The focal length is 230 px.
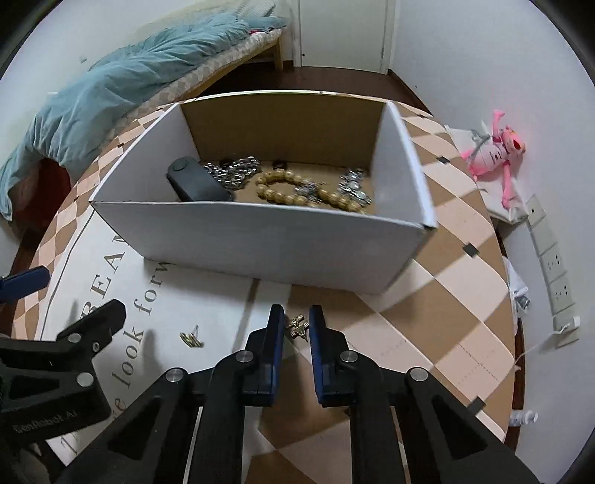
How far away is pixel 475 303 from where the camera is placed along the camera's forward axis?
12.5 cm

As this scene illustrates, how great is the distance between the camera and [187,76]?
0.495 meters

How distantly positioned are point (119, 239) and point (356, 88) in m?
1.846

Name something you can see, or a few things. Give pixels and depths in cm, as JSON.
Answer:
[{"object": "tablecloth", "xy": [428, 305], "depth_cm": 12.9}, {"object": "white box", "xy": [268, 246], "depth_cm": 10.4}]

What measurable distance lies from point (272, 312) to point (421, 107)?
1.670 metres

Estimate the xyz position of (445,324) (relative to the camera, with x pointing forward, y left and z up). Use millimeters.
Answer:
(121, -98, -46)

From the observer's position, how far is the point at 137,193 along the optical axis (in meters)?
0.133

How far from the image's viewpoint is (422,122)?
251 millimetres

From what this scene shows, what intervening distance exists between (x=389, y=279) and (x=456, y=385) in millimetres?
88

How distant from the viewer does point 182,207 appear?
0.085 meters

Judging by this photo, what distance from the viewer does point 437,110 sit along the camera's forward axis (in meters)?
0.947

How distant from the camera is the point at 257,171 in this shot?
0.190m

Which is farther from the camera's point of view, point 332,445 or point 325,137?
point 325,137

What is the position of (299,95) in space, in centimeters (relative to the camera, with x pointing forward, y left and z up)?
(14.0, -0.3, 11.7)

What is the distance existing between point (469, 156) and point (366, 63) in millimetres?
1868

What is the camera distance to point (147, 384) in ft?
0.353

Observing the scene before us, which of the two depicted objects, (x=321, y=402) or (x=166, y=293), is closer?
(x=321, y=402)

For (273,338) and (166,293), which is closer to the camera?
(273,338)
